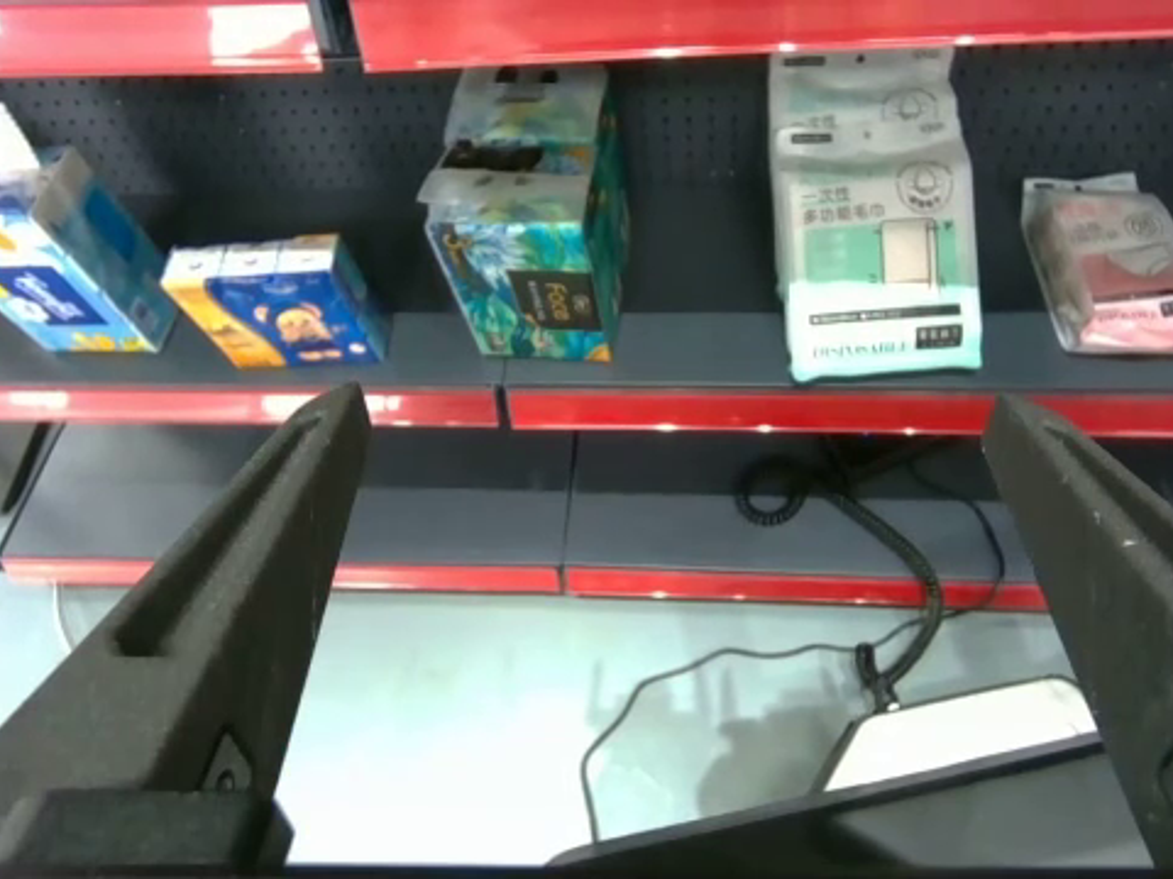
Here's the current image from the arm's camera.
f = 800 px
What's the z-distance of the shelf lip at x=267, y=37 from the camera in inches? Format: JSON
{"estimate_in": 17.5}

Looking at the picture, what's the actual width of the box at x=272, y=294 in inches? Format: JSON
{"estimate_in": 6.4}

